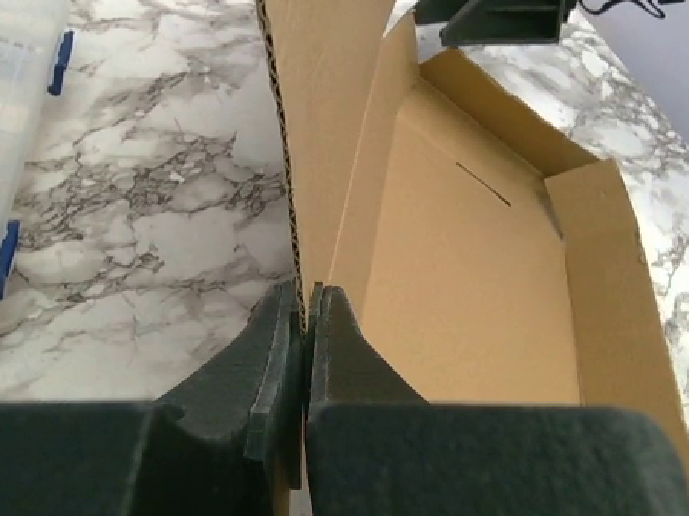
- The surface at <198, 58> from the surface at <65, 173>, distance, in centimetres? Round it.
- 13 centimetres.
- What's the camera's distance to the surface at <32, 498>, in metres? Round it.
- 0.03 metres.
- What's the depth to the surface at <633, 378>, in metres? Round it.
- 0.39 metres.
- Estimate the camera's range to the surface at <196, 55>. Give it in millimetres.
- 396 millimetres.
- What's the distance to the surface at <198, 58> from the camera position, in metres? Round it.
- 0.39 metres.
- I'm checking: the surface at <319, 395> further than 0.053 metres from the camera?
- Yep.
